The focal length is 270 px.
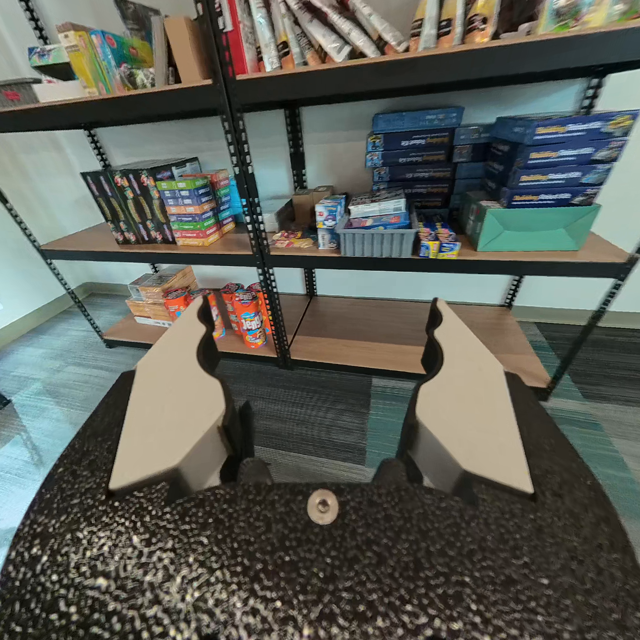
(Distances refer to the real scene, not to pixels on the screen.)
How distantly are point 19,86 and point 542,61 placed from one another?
1794 millimetres

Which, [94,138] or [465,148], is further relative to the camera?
[94,138]

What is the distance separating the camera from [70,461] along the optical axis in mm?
60

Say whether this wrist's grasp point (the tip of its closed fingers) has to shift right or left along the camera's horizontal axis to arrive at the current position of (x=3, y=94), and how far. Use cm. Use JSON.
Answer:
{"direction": "left", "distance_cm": 129.6}

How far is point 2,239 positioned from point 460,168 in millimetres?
2765

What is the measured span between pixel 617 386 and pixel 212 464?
1.824 m

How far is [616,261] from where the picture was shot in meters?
0.812

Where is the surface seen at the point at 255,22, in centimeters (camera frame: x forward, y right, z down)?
(78.8, -18.8, -87.3)

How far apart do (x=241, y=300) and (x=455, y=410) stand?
131.9 centimetres

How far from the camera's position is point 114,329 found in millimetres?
1707

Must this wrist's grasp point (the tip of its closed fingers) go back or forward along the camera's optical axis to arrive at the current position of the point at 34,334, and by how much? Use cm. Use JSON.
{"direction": "forward", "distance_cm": 174.2}

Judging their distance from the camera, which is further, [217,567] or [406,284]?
[406,284]

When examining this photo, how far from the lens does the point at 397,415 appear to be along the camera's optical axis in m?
1.188

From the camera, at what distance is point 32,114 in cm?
93.2

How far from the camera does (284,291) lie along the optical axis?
74.96 inches

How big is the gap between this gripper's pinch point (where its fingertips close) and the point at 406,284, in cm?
161.9

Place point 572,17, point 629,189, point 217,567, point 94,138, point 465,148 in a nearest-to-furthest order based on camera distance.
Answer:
point 217,567 → point 572,17 → point 465,148 → point 629,189 → point 94,138

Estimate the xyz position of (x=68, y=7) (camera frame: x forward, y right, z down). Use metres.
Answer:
(1.227, -1.150, -1.427)

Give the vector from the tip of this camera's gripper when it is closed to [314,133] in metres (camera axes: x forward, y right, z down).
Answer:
(1.156, -0.027, -0.892)

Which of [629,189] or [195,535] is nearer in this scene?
[195,535]

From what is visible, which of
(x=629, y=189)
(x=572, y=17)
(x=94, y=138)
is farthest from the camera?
(x=94, y=138)

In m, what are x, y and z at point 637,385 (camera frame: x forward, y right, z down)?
(1.222, 1.444, 0.300)

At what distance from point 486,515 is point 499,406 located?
32mm

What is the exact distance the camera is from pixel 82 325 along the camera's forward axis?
193.0 centimetres

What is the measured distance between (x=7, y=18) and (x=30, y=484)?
215.7cm

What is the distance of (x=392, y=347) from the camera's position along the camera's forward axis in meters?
1.397

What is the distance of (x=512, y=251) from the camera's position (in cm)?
91.1
